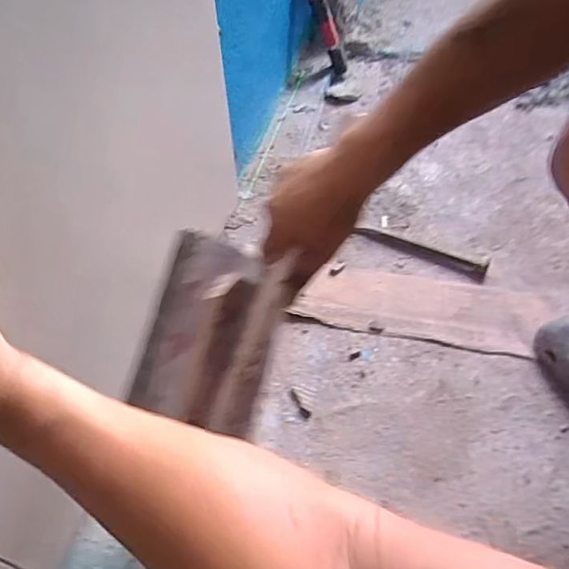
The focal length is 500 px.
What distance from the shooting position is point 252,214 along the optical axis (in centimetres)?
90.2

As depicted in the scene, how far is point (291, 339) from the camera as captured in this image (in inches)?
30.41

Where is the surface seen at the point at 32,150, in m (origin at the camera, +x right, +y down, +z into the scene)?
(-0.468, -0.248, 0.874)

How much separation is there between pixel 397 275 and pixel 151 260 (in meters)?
0.550

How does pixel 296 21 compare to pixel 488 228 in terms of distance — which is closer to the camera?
pixel 488 228

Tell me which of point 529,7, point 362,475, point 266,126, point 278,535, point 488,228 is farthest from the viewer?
point 266,126

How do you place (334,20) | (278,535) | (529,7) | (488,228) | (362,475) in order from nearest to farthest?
1. (278,535)
2. (529,7)
3. (362,475)
4. (488,228)
5. (334,20)

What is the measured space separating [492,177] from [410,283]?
323 mm

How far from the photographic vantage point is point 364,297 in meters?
0.814

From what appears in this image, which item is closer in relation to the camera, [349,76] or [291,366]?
[291,366]

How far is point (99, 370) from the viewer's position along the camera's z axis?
1.108m

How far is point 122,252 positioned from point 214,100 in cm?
38.9

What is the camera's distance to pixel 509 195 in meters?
0.964

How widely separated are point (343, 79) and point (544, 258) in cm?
63.7

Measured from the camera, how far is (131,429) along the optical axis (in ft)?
1.010

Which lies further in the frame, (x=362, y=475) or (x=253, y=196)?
(x=253, y=196)

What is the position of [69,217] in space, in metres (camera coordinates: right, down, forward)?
(-0.440, -0.137, 0.985)

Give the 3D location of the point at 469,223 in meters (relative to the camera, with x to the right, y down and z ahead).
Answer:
(0.323, -0.110, 0.923)

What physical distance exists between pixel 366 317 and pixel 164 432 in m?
0.522

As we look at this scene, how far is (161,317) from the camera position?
455mm

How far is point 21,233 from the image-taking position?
3.123 ft

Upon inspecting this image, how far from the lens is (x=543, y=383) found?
72.7cm
